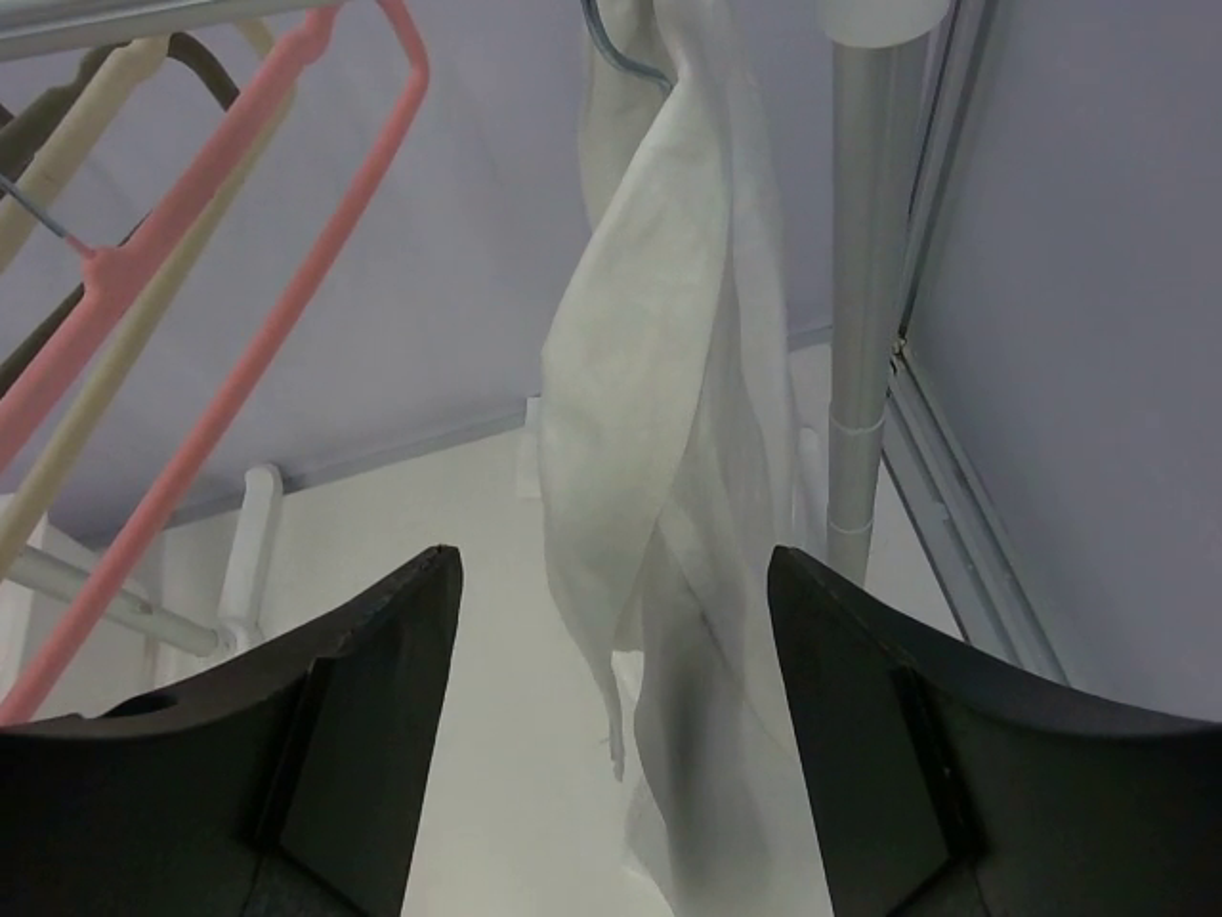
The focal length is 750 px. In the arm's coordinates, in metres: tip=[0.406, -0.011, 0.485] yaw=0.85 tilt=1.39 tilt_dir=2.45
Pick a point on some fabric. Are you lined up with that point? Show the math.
Fabric: at (669, 449)
Going straight down, the gripper lands at: (623, 592)
Error right in the picture ≈ 0.013 m
Error up in the picture ≈ 0.023 m
Picture right, in the arm's axes = (cos(yaw), sin(yaw)) = (cos(0.85), sin(0.85)) = (0.660, 0.751)
Picture up, in the arm's axes = (-sin(yaw), cos(yaw)) = (-0.751, 0.660)
Move = error right * picture right + error up * picture up = 0.013 * (0.660, 0.751) + 0.023 * (-0.751, 0.660) = (-0.009, 0.025) m
Target = tip + move = (0.406, -0.011) + (-0.009, 0.025) = (0.397, 0.014) m
Length of the move = sqrt((-0.009)^2 + 0.025^2) = 0.027 m
Lined up (within 0.02 m)? 0.027 >= 0.02, so no
